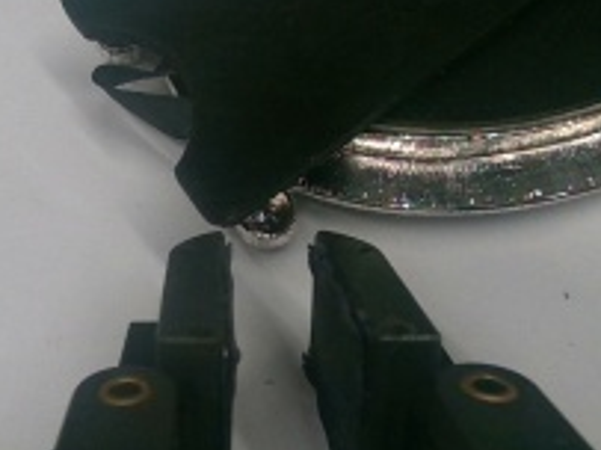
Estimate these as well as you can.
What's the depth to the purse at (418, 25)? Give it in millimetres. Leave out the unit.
130
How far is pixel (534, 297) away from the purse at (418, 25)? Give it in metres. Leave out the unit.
0.056
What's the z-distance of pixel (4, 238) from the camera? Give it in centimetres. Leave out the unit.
12.6
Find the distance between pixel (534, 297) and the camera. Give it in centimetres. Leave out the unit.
12.7
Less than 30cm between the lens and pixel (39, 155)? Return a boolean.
True
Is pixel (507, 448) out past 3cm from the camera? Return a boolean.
True
